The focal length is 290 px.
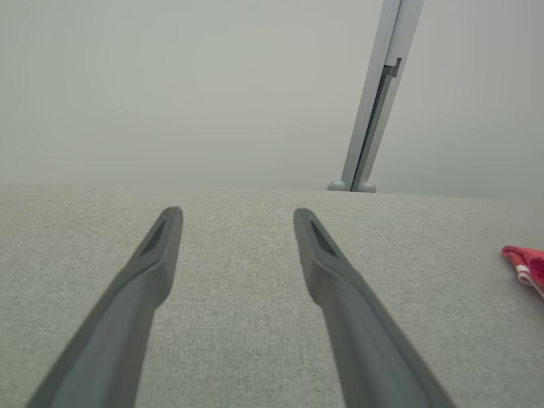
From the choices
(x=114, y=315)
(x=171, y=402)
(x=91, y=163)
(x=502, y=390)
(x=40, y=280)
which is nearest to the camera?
(x=114, y=315)

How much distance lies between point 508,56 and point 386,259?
1.921ft

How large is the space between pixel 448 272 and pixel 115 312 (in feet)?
0.858

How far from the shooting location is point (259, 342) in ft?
0.587

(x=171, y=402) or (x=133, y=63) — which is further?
(x=133, y=63)

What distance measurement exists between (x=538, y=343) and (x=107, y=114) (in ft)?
2.304

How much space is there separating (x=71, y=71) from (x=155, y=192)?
403 mm

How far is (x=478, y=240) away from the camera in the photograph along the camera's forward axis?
11.80 inches

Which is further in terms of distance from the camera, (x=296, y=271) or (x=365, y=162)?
(x=365, y=162)

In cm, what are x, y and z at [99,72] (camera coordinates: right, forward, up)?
(-33.8, 53.7, 26.0)

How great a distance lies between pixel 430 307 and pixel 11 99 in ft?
2.600

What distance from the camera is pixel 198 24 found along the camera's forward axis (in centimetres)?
51.0

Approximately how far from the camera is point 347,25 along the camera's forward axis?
0.533m

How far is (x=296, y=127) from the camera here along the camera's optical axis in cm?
62.5

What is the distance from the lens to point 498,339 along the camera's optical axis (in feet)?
0.649

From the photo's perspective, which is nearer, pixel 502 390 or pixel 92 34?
pixel 502 390

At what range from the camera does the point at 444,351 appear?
0.187m

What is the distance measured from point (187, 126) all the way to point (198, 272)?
0.457 m

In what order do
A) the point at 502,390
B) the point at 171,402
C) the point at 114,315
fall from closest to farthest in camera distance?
the point at 114,315, the point at 171,402, the point at 502,390

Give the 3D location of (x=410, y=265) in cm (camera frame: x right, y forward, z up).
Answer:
(11.5, 25.5, -5.1)

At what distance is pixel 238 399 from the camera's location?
151 mm

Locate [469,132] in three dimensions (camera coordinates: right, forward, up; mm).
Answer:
(426, 658, 156)

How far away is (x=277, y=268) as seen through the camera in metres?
0.237
